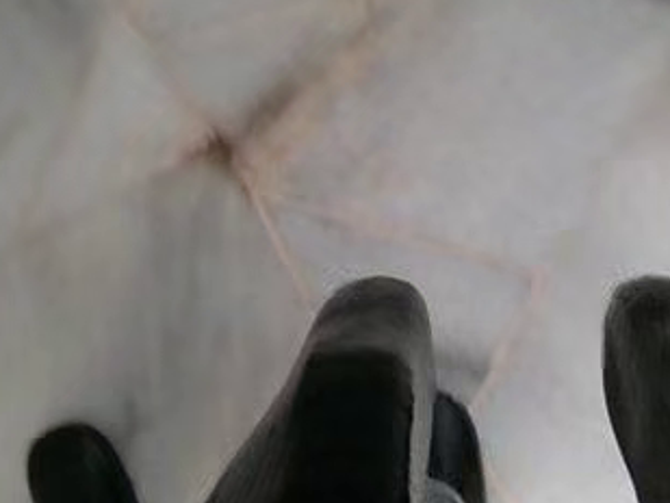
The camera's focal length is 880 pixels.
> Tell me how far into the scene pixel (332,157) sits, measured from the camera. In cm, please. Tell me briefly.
It's 67.9 centimetres away.
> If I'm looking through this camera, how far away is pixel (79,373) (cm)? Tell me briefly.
It's about 68.9 centimetres away.
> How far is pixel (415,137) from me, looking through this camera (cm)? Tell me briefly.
Its depth is about 67.2 centimetres.
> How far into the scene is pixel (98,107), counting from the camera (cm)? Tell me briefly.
Estimated at 71.2 centimetres.
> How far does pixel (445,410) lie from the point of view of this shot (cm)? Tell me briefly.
I'd estimate 63.9 centimetres.
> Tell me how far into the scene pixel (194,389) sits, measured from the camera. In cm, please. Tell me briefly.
Close to 67.5 centimetres.
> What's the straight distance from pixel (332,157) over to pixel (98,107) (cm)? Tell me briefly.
19.4 centimetres or so.
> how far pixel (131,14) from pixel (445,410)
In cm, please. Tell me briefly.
~40.1 centimetres
